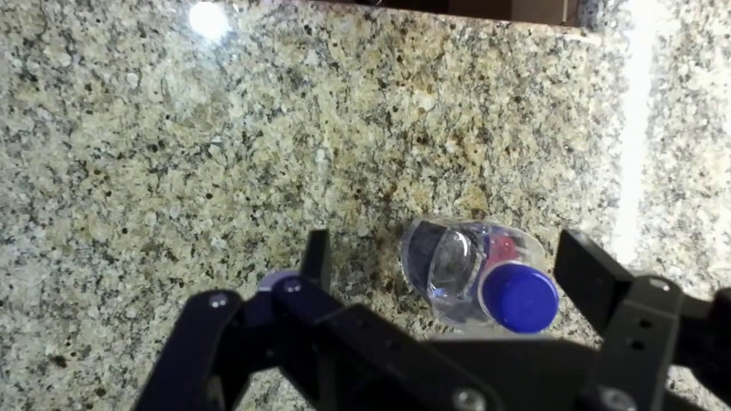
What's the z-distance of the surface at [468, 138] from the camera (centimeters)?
36.5 centimeters, roughly.
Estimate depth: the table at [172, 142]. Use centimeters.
35.0 centimeters from the camera.
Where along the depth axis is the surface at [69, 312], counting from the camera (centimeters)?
I'd estimate 34.8 centimeters.
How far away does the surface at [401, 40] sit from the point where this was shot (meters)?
0.360 meters.
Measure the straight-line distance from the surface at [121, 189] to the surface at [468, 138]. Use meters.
~0.297 meters
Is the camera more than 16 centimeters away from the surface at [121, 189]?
Yes
